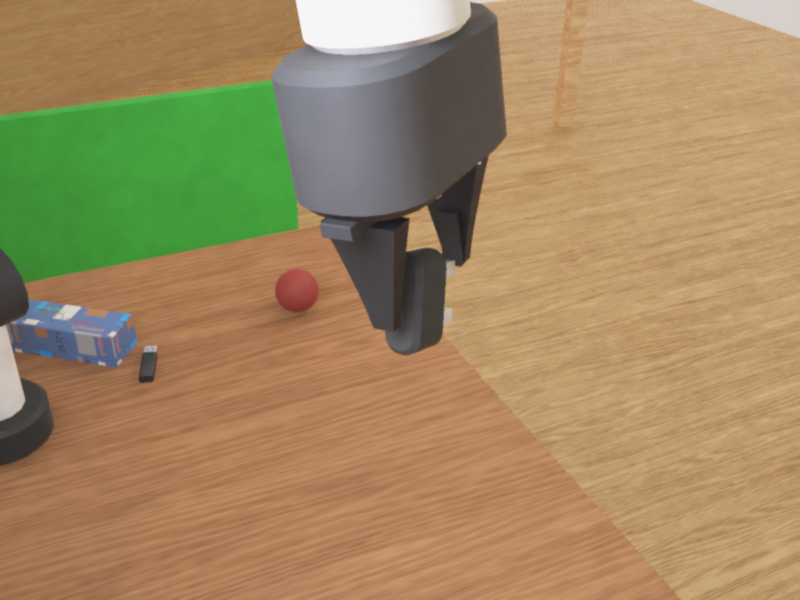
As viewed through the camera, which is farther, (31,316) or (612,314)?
(612,314)

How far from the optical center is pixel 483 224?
3202 mm

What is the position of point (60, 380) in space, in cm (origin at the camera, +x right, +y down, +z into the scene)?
(-32.2, 7.6, 85.7)

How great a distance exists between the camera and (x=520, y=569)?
2.208 ft

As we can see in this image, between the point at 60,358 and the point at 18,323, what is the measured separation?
51mm

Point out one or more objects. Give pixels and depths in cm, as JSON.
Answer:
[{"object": "USB stick", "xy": [148, 364], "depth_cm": 86.8}]

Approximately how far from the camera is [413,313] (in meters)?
0.371

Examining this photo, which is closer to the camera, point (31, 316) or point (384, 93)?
point (384, 93)

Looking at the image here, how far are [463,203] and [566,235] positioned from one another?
9.231 feet

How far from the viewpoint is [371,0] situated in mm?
300

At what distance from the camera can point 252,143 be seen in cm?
126.3

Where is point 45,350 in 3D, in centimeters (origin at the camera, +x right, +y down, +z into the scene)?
(-34.7, 4.9, 88.4)

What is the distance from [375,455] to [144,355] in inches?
10.34

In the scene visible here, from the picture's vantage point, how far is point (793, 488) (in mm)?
2101

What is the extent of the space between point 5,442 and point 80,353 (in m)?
0.148

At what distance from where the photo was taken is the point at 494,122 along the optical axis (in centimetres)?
35.5

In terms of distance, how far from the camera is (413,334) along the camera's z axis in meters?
0.373

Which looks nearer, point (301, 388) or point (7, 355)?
point (7, 355)
